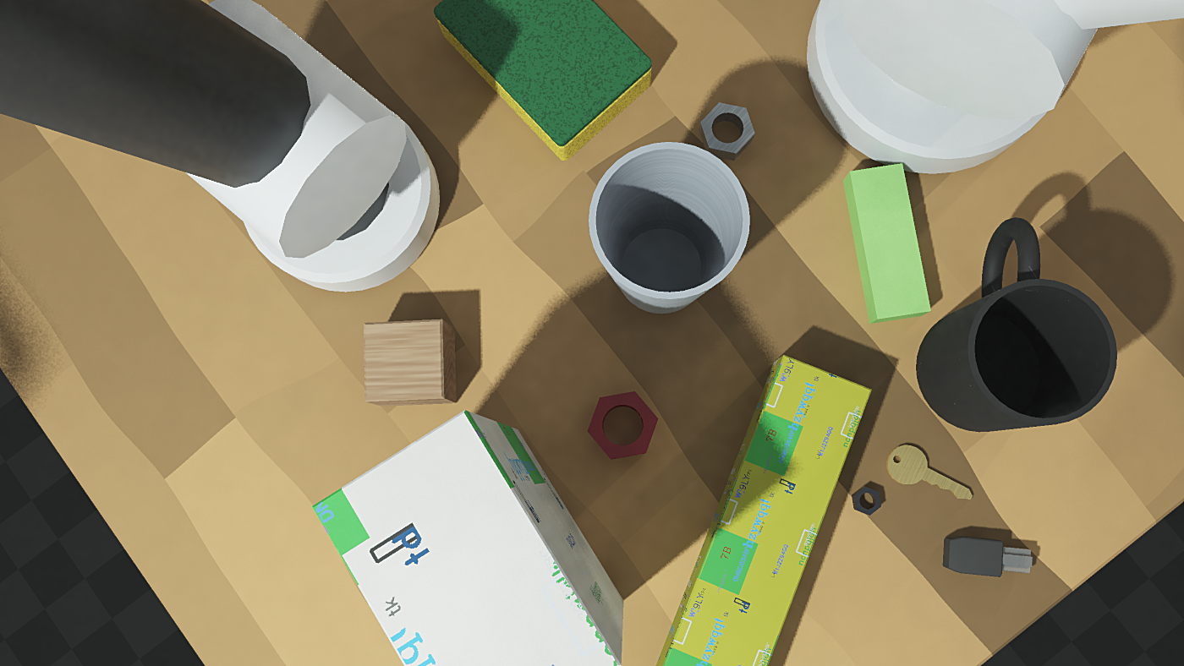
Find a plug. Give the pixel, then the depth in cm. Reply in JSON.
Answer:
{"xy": [983, 556], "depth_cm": 53.1}

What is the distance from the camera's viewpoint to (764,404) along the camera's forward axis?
0.520 metres

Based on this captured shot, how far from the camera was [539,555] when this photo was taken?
0.370 m

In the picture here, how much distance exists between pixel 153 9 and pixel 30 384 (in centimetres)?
34.1

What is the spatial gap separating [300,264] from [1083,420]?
1.355 ft

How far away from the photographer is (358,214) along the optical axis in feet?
1.582

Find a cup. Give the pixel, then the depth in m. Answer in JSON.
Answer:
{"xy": [668, 224], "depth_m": 0.560}

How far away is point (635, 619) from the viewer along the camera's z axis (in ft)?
1.790

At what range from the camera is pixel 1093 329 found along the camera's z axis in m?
0.481

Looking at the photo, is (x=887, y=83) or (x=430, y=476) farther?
(x=887, y=83)

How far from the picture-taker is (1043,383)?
0.543 meters

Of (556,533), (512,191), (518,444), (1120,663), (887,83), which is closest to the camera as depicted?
(556,533)

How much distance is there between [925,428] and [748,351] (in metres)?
0.100

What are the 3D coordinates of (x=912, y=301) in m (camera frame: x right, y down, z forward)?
(0.165, -0.016, 0.544)

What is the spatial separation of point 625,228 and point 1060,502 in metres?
0.266

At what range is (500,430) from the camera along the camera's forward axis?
46.0cm

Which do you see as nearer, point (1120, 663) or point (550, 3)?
point (550, 3)

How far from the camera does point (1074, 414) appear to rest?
0.467m

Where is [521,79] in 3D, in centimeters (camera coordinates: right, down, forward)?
(-3.7, -13.2, 55.2)
